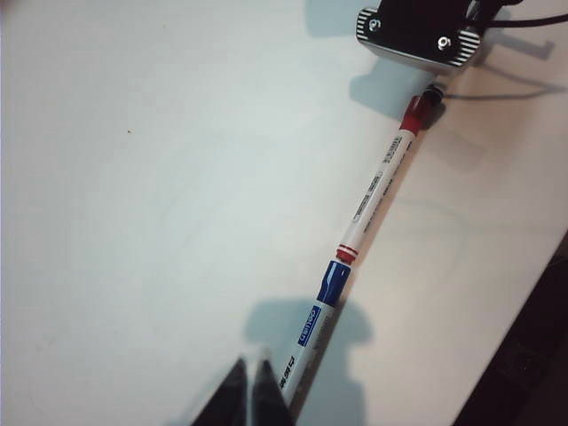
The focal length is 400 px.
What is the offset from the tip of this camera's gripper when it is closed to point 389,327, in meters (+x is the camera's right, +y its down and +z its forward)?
(0.078, 0.042, 0.192)

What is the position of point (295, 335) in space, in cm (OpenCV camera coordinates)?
(0.3, 8.9, 29.7)

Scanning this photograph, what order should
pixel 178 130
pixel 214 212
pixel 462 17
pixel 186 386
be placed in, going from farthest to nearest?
1. pixel 178 130
2. pixel 214 212
3. pixel 186 386
4. pixel 462 17

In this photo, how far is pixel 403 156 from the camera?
12.28 inches

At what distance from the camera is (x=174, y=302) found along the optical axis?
1.056ft

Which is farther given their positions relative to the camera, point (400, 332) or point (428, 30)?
point (400, 332)

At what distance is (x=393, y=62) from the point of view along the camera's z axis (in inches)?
13.82

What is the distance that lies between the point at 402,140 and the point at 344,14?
147 mm

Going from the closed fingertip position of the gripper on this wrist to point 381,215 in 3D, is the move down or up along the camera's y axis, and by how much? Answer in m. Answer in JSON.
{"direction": "up", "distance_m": 0.037}

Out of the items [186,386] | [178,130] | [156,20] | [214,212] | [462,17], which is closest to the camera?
[462,17]

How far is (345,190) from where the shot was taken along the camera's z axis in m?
0.324

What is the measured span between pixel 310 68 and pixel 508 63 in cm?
16.4

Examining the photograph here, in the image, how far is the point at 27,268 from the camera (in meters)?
0.356

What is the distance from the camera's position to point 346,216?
12.47 inches

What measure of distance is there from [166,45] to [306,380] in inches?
13.26

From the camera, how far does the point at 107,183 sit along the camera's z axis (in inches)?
14.46

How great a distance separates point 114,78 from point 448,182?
33.0cm

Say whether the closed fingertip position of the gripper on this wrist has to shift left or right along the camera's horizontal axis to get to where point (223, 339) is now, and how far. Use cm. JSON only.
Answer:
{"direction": "left", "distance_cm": 4.3}

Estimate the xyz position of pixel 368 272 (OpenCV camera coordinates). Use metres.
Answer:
(0.058, 0.043, 0.301)

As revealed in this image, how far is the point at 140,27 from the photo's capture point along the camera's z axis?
0.416 metres

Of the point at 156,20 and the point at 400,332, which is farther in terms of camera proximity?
the point at 156,20

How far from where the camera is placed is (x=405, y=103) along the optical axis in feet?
1.106

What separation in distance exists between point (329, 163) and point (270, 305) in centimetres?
12.4

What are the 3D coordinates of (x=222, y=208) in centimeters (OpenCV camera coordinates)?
(-5.8, -0.5, 33.9)

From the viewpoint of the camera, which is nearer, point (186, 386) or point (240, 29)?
point (186, 386)

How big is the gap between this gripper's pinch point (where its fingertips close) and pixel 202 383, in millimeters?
229

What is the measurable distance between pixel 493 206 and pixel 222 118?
0.775ft
